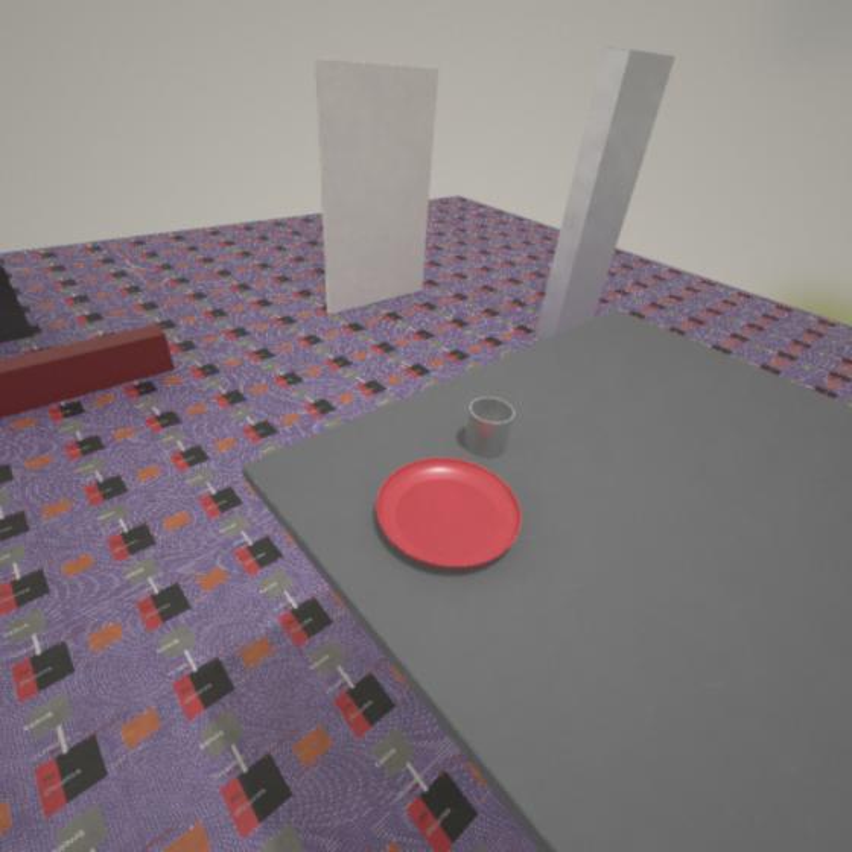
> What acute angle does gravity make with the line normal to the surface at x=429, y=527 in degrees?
0 degrees
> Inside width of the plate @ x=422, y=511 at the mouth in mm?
197 mm
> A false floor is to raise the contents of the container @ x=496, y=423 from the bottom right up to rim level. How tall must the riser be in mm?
67 mm
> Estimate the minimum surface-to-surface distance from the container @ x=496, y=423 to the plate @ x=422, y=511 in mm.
44 mm
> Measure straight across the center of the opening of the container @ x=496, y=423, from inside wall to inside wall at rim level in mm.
66 mm
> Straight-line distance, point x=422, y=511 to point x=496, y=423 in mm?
180 mm
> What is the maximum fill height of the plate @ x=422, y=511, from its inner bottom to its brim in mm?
19 mm
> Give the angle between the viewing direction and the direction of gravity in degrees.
53 degrees
